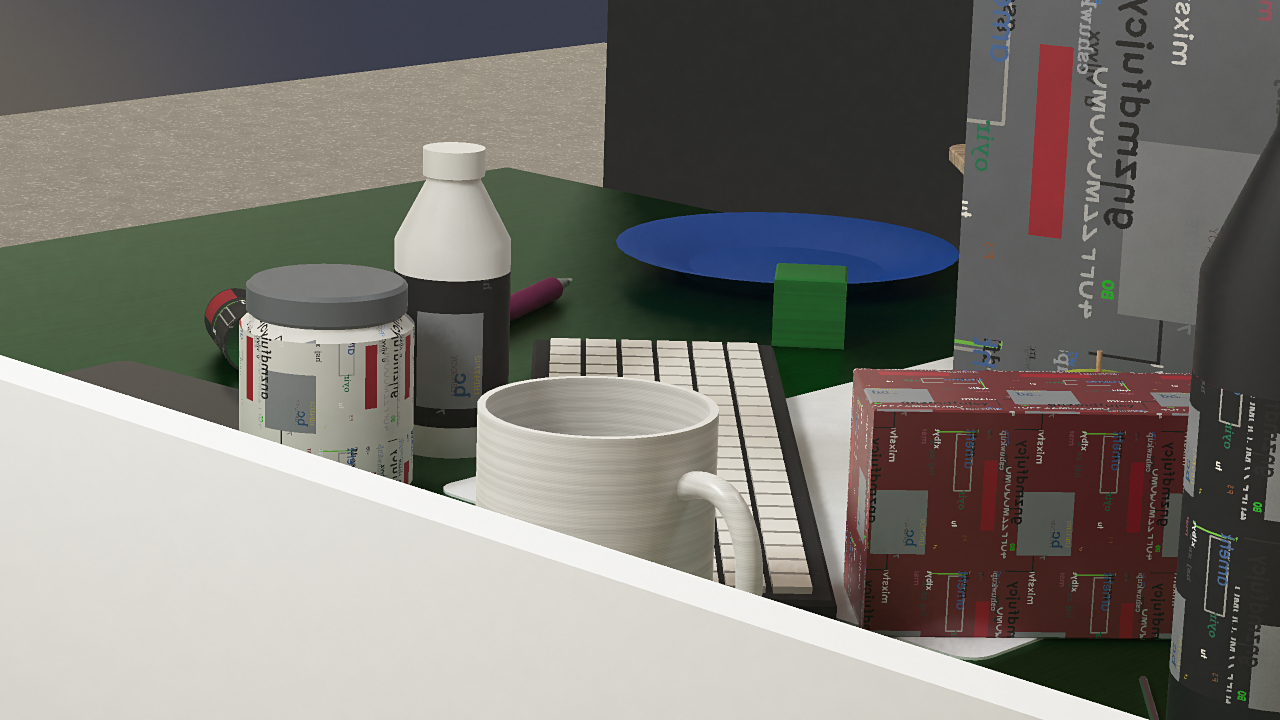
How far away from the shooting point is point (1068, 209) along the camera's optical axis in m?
1.41

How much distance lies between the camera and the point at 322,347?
1.36 m

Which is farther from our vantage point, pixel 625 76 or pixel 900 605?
pixel 625 76

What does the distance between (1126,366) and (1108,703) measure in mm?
272

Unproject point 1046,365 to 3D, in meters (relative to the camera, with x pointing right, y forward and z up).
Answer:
(0.190, 1.426, -0.003)

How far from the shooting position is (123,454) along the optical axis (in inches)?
40.30

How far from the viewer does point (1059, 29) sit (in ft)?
4.56

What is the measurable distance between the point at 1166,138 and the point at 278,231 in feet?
2.49

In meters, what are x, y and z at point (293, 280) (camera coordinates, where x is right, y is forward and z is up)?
(-0.157, 1.388, 0.036)

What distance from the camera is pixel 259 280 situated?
138.6 cm

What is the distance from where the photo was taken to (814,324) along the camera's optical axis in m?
1.70

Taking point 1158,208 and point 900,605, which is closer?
point 900,605

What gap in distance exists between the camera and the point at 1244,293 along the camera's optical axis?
40.51 inches

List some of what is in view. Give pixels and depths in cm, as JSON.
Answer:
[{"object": "bottle", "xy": [454, 298], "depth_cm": 145.3}, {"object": "jar", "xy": [330, 365], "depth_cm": 136.0}]

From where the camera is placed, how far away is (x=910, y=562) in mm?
1227

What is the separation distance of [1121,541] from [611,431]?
21.3cm

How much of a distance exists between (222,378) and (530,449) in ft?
1.73

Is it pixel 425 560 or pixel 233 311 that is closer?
pixel 425 560
